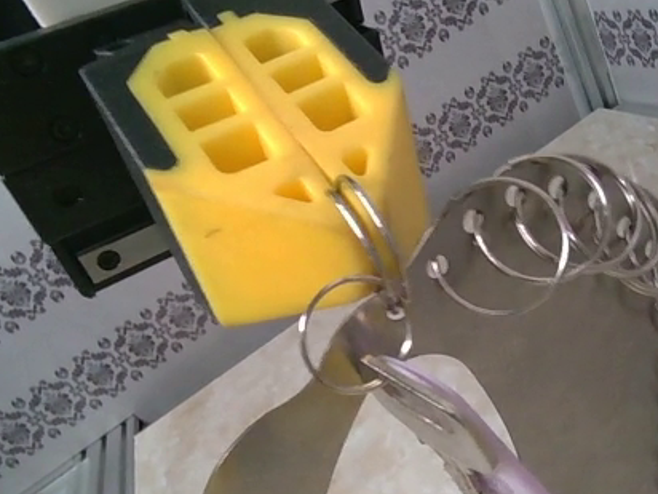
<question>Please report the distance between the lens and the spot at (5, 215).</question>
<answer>69.9 centimetres.</answer>
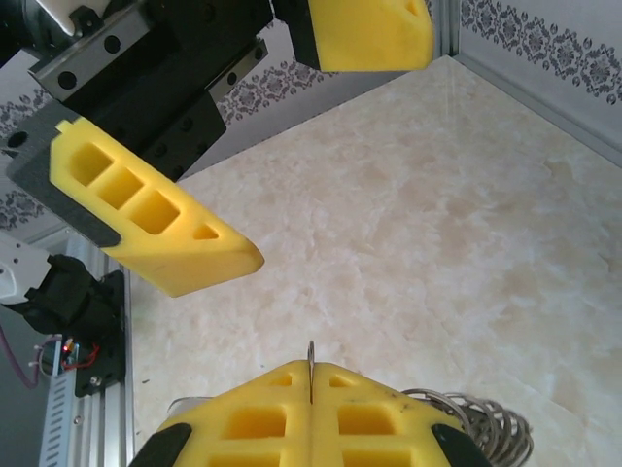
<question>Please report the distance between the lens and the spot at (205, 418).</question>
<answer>6.5 centimetres.</answer>
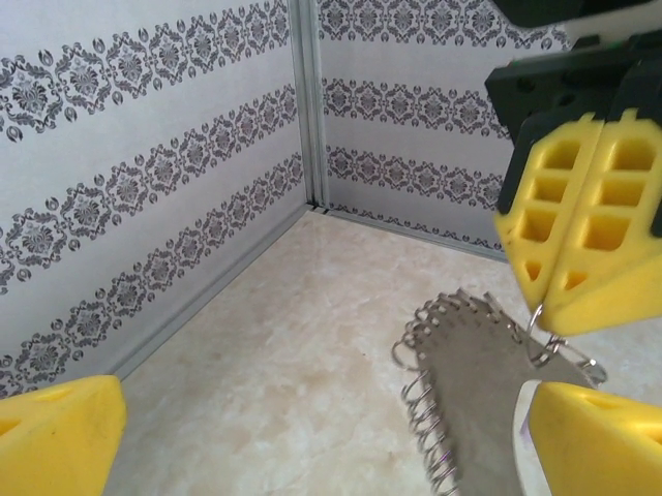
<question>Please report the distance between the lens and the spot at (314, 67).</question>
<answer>74.6 centimetres.</answer>
